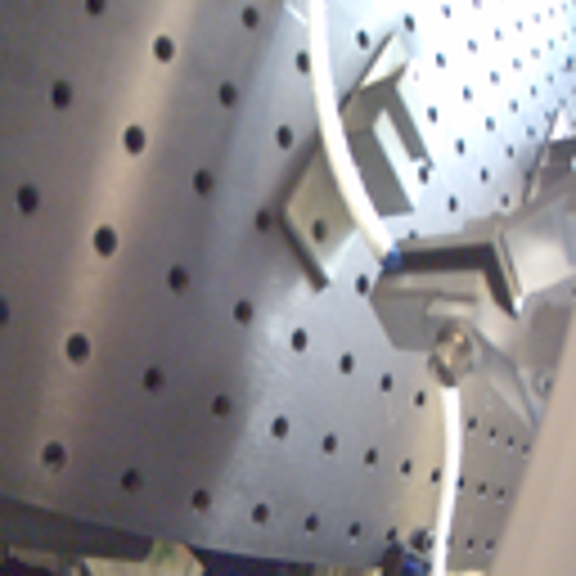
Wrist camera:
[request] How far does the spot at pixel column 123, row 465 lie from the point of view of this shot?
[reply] Approx. 132 mm.
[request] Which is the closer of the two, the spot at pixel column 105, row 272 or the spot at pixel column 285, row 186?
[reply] The spot at pixel column 105, row 272.
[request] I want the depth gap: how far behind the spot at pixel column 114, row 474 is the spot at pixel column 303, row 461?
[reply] Approx. 41 mm.
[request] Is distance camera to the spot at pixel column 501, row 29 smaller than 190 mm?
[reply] No.
